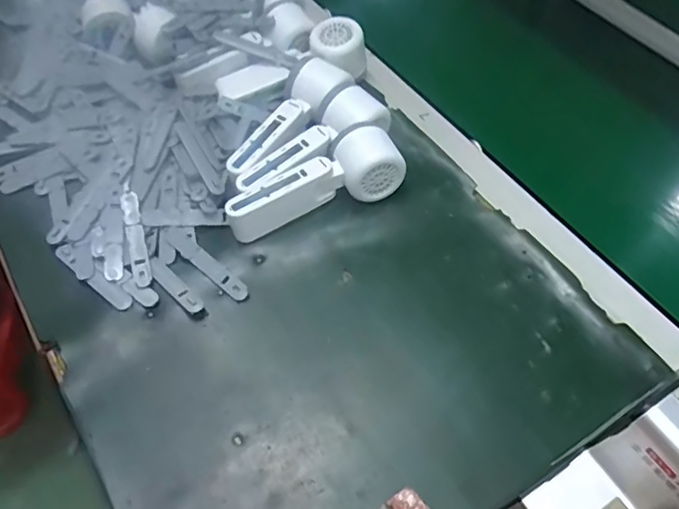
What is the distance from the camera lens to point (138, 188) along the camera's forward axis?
50.5cm

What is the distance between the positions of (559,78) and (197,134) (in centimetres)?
120.3

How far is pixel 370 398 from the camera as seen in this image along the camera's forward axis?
1.418ft

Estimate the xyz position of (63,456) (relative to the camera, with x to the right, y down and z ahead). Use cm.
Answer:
(-55.8, 40.9, 111.6)

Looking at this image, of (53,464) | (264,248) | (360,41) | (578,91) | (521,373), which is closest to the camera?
(521,373)

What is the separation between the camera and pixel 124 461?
39.7 centimetres

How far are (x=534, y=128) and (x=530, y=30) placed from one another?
0.294 meters

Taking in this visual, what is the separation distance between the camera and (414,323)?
471mm

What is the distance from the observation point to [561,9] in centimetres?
130.2

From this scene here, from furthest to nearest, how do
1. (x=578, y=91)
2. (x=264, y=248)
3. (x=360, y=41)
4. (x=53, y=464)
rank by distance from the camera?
1. (x=578, y=91)
2. (x=53, y=464)
3. (x=360, y=41)
4. (x=264, y=248)

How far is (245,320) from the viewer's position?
459mm

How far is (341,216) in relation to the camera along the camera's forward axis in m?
0.511

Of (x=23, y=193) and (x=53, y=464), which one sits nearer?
(x=23, y=193)

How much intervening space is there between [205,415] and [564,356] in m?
0.289

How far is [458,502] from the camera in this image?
0.390 meters

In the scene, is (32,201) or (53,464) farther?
(53,464)

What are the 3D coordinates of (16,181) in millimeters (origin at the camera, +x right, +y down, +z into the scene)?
(-314, -71, 537)

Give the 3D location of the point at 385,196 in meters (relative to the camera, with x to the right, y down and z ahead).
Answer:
(0.043, -0.054, 0.520)

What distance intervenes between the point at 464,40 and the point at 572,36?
0.850ft

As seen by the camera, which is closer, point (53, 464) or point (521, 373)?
point (521, 373)

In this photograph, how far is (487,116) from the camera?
1530 mm

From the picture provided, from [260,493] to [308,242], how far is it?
21.2 cm

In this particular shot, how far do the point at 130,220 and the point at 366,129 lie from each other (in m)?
0.225
